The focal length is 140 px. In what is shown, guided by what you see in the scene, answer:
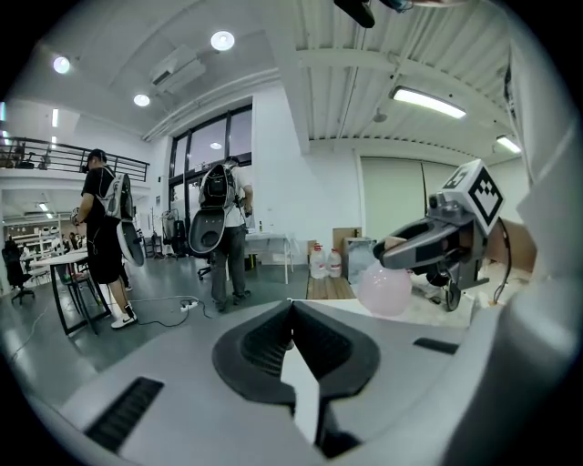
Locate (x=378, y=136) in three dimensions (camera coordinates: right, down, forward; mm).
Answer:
(1960, -2202, 2434)

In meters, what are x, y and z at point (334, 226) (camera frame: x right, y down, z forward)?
(0.949, -0.153, 2.963)

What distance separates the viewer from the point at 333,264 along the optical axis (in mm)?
2624

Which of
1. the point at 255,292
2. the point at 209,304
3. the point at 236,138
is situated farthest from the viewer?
the point at 236,138

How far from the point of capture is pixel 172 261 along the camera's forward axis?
3299 mm

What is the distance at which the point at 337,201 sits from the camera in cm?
290.1

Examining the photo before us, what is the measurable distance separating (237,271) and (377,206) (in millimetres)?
3191

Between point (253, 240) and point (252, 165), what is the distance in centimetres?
194.7

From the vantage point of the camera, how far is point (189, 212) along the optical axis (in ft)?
12.85

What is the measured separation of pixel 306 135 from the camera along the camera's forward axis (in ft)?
7.15

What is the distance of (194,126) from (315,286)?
6.34 m

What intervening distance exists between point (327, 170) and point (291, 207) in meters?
1.17

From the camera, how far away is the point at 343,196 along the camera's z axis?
2870 millimetres

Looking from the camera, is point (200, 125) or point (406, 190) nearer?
point (406, 190)

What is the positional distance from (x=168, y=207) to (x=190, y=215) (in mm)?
1224

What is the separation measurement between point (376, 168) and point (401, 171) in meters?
0.70

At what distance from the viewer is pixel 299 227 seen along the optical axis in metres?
3.08

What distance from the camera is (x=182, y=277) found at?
7.338 ft

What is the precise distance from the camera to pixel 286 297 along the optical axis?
1.70m

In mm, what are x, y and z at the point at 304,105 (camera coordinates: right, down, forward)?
(181, -1799, 1516)

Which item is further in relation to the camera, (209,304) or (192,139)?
(192,139)

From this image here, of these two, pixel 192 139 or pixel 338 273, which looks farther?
pixel 192 139

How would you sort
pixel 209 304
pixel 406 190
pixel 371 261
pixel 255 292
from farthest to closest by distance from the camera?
pixel 406 190 → pixel 371 261 → pixel 255 292 → pixel 209 304
